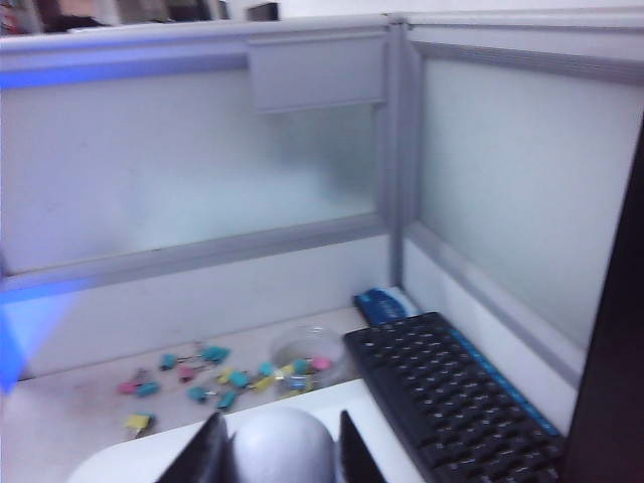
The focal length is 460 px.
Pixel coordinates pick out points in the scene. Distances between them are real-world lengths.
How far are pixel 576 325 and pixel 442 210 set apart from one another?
248mm

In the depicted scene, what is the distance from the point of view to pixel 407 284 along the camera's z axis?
757 millimetres

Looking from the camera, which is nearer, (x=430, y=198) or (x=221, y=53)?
(x=221, y=53)

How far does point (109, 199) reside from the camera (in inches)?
23.71

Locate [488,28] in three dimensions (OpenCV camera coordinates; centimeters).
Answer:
(15.7, -20.6, 44.8)

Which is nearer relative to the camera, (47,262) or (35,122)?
(35,122)

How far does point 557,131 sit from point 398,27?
0.958 ft

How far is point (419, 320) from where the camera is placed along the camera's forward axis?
610 mm

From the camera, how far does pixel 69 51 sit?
0.50m

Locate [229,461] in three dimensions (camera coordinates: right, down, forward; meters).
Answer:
(-0.019, 0.042, 0.088)

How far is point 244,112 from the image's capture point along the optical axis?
612mm

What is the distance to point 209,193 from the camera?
64.2cm

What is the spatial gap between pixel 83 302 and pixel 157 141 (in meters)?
0.25

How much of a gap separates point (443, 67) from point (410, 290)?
348 mm

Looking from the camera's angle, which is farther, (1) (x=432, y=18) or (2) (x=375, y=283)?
(2) (x=375, y=283)

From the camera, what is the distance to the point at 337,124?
661 mm

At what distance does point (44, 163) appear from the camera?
1.841ft
